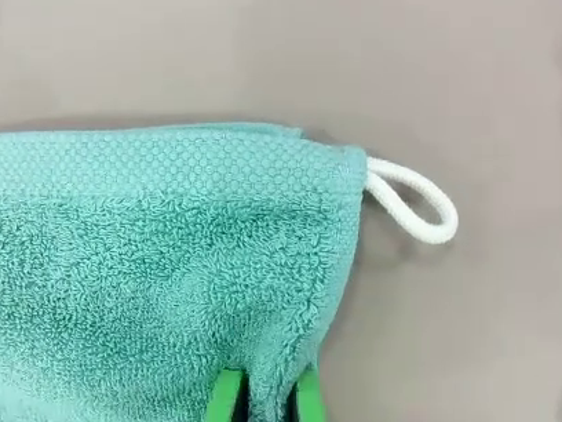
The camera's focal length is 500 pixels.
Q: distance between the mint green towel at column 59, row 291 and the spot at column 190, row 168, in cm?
~5.2 cm.
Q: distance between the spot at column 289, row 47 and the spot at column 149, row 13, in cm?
~4.3 cm.
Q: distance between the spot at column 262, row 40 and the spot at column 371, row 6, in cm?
~3.5 cm.
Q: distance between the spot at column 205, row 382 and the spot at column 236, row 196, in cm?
~5.4 cm.
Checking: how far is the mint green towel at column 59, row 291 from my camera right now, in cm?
~13.3 cm.
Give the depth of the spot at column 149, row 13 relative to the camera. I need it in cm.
~13.9 cm.
